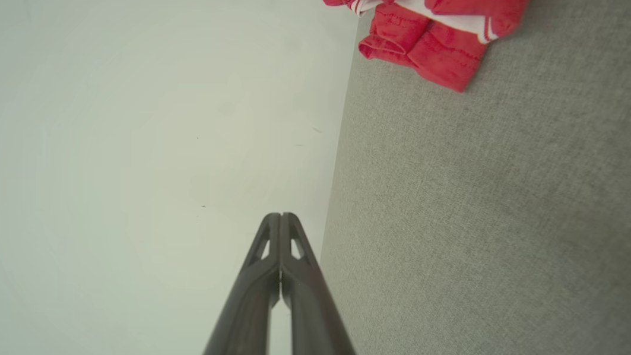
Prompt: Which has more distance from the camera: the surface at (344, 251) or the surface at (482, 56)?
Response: The surface at (344, 251).

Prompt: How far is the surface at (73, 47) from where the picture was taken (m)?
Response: 0.449 m.

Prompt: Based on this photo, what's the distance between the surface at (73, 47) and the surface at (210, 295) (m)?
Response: 0.619 m.

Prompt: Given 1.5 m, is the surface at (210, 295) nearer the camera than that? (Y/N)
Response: Y.

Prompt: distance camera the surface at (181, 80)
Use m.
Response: 0.503 m.

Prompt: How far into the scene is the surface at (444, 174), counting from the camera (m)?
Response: 0.184 m.

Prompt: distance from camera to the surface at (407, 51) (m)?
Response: 0.194 m.

